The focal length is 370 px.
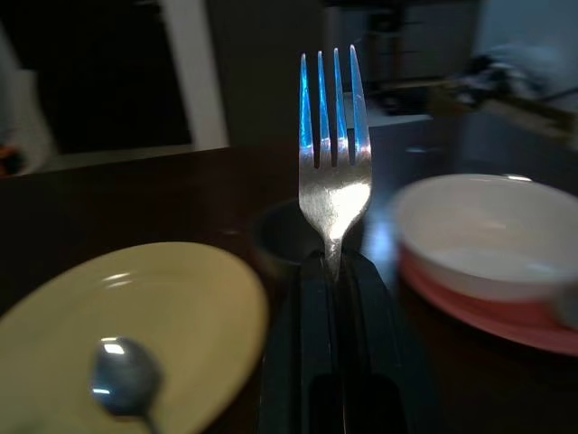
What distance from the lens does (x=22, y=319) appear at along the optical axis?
0.29 m

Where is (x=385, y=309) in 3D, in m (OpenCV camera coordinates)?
(0.020, 0.020, 0.074)

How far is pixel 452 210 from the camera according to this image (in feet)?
1.02

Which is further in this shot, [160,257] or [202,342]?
[160,257]

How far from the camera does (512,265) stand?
0.28m

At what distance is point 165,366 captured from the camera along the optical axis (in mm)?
244

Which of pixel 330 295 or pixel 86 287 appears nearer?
pixel 330 295

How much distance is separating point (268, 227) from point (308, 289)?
0.20 m

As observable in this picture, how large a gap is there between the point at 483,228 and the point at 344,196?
0.24m

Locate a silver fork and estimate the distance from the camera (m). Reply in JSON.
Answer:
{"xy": [335, 188], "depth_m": 0.117}

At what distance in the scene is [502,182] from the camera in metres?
0.32

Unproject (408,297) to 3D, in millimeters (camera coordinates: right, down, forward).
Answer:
(91, 65, 279)

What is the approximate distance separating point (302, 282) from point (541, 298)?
233mm

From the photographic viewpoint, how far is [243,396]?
22.2cm

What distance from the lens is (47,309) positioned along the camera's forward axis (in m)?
0.30

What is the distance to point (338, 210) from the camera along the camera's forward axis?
0.372 ft

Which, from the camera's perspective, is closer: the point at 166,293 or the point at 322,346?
the point at 322,346
